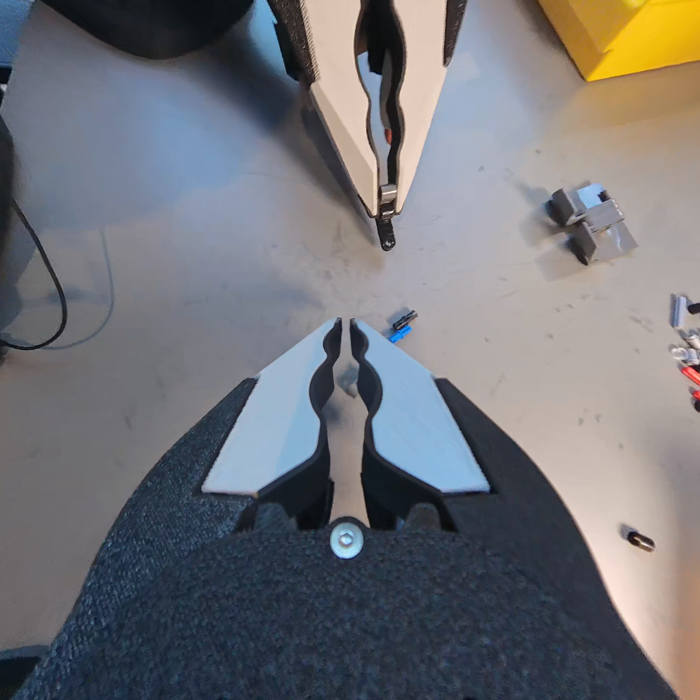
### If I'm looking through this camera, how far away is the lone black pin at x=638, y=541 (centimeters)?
approx. 16 centimetres

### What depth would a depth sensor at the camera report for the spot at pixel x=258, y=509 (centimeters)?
approx. 6 centimetres

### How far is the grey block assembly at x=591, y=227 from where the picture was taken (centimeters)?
approx. 20 centimetres

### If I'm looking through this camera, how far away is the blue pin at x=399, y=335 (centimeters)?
approx. 17 centimetres

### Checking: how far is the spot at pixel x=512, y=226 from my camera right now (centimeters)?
approx. 20 centimetres

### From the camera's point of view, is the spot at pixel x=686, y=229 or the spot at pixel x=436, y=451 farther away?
the spot at pixel x=686, y=229

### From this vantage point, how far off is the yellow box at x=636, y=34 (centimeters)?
approx. 21 centimetres

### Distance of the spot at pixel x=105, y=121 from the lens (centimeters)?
approx. 19 centimetres

